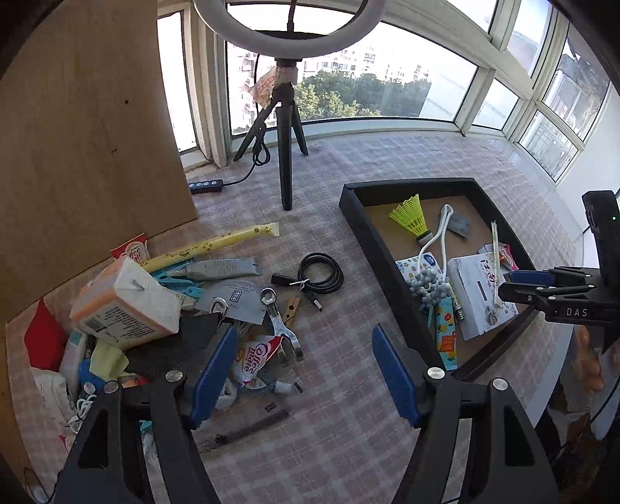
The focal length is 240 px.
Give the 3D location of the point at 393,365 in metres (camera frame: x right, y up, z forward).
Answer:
(0.035, -0.041, 0.084)

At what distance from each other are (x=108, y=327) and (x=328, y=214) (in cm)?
33.4

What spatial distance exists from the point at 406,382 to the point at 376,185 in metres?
0.329

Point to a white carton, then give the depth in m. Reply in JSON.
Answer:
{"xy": [127, 301], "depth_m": 0.152}

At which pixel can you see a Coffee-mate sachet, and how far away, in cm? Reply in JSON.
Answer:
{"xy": [255, 358], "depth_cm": 22.5}

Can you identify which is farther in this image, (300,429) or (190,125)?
(190,125)

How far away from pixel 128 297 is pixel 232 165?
333 mm

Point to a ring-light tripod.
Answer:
(287, 155)

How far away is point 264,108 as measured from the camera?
27.9 cm

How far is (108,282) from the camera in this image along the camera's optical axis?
5.79 inches

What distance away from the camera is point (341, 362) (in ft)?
0.835

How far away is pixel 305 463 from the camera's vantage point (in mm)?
189

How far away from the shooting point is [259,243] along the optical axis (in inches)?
12.77

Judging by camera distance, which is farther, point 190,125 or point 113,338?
point 190,125

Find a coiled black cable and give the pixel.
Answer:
(319, 273)

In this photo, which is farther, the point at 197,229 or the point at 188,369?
the point at 197,229

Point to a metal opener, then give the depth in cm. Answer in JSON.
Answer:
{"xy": [278, 321], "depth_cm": 24.4}

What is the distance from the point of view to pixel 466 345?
272 mm

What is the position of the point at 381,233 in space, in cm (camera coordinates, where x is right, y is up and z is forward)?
(11.7, 4.5, 35.5)

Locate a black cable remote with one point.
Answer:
[205,185]

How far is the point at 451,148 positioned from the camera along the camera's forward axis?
584 mm

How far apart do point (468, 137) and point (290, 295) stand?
945mm

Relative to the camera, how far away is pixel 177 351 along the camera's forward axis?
19.6cm
